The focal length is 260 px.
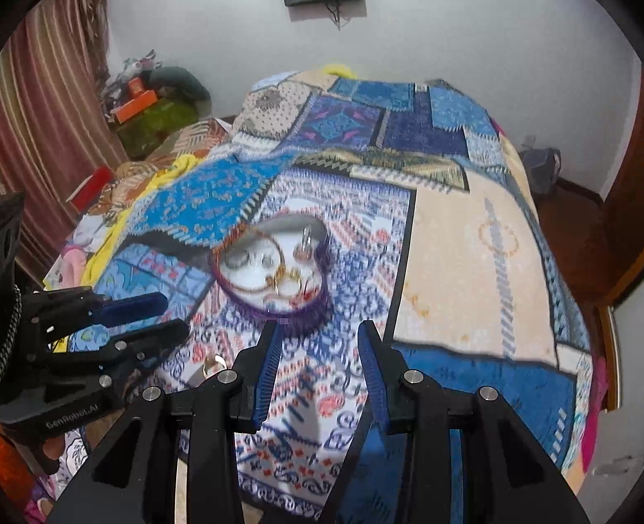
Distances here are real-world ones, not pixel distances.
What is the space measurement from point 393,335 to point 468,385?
2.68 inches

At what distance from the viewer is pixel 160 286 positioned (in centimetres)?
21.9

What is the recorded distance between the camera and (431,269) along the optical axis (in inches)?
8.51

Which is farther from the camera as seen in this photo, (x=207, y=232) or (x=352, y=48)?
(x=352, y=48)

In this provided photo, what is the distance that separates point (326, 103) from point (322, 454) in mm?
695

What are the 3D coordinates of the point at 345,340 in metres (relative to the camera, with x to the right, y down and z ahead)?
(0.017, 0.055, 0.172)

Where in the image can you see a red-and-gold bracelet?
(258, 261)

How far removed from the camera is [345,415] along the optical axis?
135mm

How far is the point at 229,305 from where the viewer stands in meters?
0.201

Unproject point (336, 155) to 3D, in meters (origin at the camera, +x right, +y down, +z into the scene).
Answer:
(0.021, -0.150, 0.340)

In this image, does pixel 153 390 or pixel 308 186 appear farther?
pixel 308 186

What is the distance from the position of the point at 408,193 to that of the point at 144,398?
0.988 feet

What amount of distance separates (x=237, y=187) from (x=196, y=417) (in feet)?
1.096

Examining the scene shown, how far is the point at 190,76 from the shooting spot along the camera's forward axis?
1166 mm

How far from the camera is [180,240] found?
265 millimetres

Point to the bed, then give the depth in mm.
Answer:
(482,248), 228 mm

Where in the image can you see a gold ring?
[289,277]

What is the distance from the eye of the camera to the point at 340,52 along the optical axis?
105.0 centimetres

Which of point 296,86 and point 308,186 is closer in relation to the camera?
point 308,186

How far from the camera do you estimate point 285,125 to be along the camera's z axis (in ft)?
1.815
